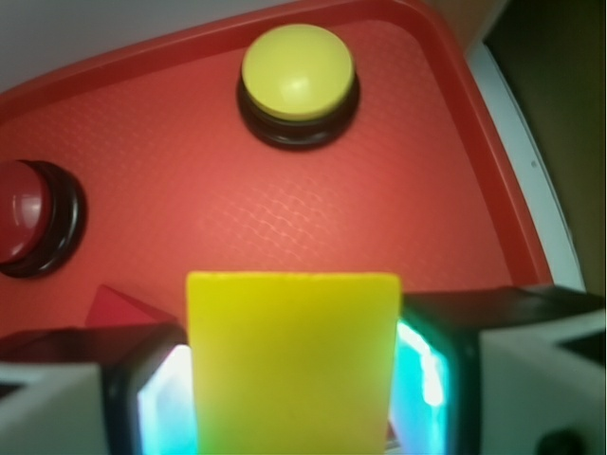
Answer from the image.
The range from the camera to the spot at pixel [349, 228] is 234 mm.
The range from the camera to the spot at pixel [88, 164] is 252 mm.
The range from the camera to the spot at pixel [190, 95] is 258 mm.
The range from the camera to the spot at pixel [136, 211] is 243 mm.
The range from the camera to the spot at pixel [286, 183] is 242 mm.
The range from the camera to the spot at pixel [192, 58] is 263 mm.
